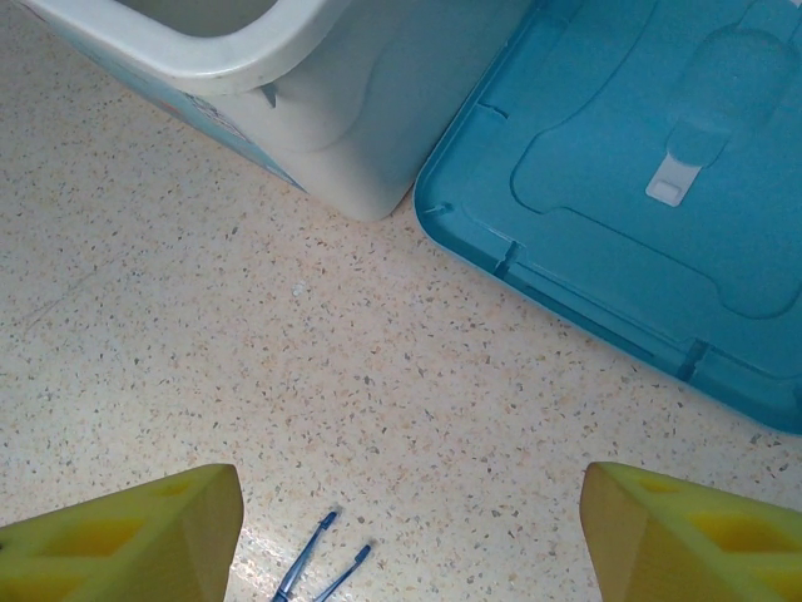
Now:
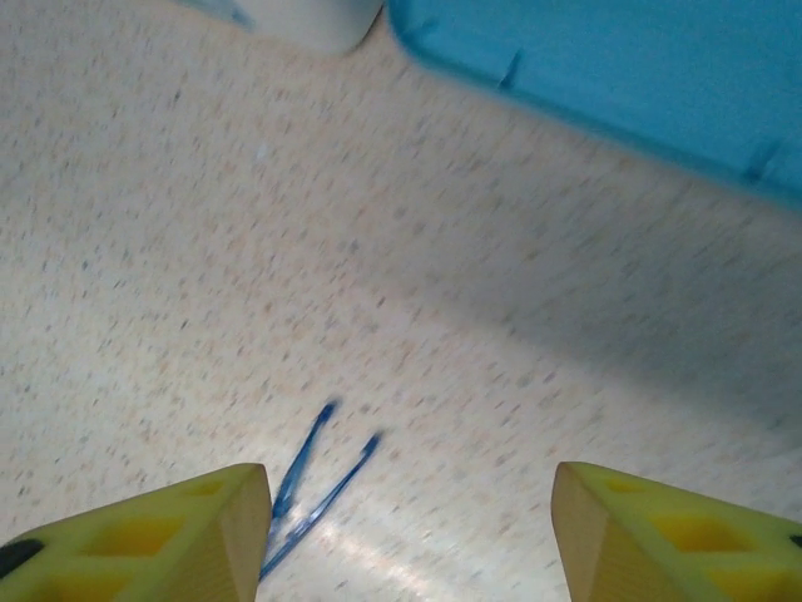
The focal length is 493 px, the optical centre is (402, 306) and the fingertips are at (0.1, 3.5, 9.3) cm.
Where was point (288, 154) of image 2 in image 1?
[321, 293]
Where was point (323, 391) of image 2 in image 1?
[327, 500]
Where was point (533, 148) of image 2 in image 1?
[518, 320]
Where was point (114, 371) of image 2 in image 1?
[148, 458]
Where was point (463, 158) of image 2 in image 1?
[462, 319]
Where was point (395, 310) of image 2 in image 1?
[395, 438]
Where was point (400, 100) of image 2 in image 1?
[416, 264]
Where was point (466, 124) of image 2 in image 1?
[467, 292]
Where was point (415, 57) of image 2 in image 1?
[430, 232]
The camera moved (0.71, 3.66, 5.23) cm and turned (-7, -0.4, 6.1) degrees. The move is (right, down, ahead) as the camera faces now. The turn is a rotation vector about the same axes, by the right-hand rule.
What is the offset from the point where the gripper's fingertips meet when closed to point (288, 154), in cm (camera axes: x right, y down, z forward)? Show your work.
In image 1: (321, 293)
Lens distortion: small
Without the rotation = (321, 293) rotated by (7, 0.4, -6.1) degrees = (320, 241)
Parallax in y = 241 - 154 = 87 px
Pixels from centre = 241 - 306 = -65 px
Depth = (focal length * move down - pixels from centre * move ahead) / parallax = (493 * 3.66 - (-65) * 5.23) / 87 = (1804.38 - (-339.95)) / 87 = 2144.33 / 87 = 24.6 cm
Right of the camera = (x - centre x) * depth / focal length = (288 - 402) * 24.6 / 493 = -5.7 cm
Down from the camera = (y - centre y) * depth / focal length = (154 - 306) * 24.6 / 493 = -7.6 cm
Offset = (right, down, depth) - fingertips = (-5.7, -7.6, 24.6) - (0.1, 3.5, 9.3) = (-5.8, -11.1, 15.3) cm
Between the fingers? no
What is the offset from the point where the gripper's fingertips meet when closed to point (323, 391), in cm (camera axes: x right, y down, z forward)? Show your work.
In image 1: (327, 500)
Lens distortion: small
Without the rotation = (327, 500) rotated by (7, 0.4, -6.1) degrees = (350, 440)
Parallax in y = 440 - 391 = 49 px
Pixels from centre = 440 - 306 = 134 px
Depth = (focal length * move down - pixels from centre * move ahead) / parallax = (493 * 3.66 - 134 * 5.23) / 49 = (1804.38 - 700.82) / 49 = 1103.56 / 49 = 22.5 cm
Right of the camera = (x - centre x) * depth / focal length = (323 - 402) * 22.5 / 493 = -3.6 cm
Down from the camera = (y - centre y) * depth / focal length = (391 - 306) * 22.5 / 493 = 3.9 cm
Offset = (right, down, depth) - fingertips = (-3.6, 3.9, 22.5) - (0.1, 3.5, 9.3) = (-3.7, 0.4, 13.2) cm
Between the fingers? no
